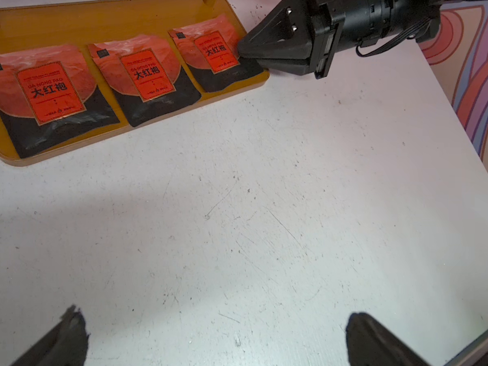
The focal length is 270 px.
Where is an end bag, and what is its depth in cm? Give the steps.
Pixel: (215, 53)
Opposite edges: (199, 23), (233, 83)
Span in pixels = sqrt((233 - 199)**2 + (83 - 23)**2) = 69 px
Real span ~ 8.2 cm
Distance from the camera = focal length * real span / span in pixels = 270 * 8.2 / 69 = 32.1 cm
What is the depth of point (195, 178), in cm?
26.6
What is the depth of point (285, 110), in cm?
34.8
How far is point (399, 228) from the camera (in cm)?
35.2
